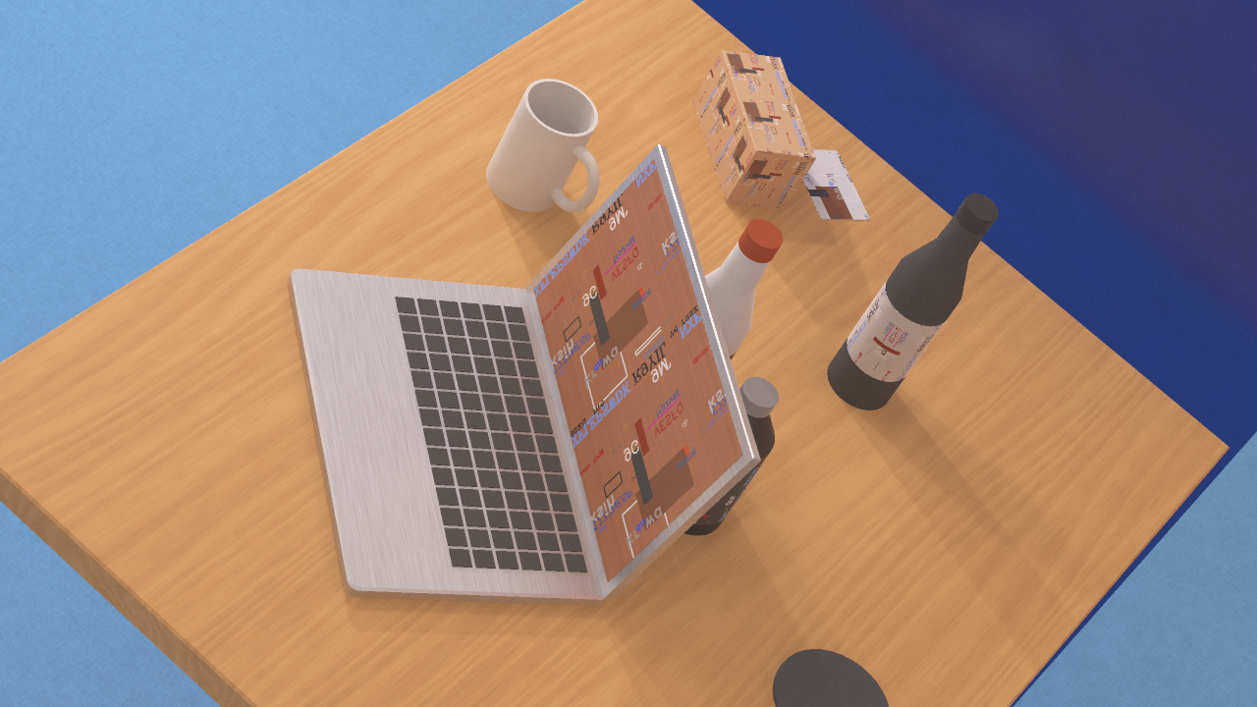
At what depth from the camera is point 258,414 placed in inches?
80.90

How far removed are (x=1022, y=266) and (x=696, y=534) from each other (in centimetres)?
63.9

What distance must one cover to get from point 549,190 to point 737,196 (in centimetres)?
20.2

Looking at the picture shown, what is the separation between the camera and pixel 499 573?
2030 mm

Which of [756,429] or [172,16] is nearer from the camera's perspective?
[756,429]

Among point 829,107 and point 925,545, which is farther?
point 829,107

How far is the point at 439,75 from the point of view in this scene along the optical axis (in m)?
3.514

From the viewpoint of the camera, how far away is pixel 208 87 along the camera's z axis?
3.335m

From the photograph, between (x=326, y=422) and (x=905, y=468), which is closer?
(x=326, y=422)

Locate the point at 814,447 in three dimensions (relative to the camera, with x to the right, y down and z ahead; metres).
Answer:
(0.156, 0.079, 2.264)

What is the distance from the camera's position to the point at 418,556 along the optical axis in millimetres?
2011

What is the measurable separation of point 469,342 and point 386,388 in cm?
9.7

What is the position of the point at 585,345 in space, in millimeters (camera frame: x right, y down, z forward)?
(-34, -7, 2147)

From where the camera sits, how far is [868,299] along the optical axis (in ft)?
7.909

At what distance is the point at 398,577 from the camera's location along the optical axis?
1.991 m

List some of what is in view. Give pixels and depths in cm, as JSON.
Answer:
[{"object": "card", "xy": [833, 189], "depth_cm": 249.0}, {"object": "bottle", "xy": [909, 310], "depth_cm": 222.9}]

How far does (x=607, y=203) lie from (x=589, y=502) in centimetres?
24.7

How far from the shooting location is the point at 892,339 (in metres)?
2.254
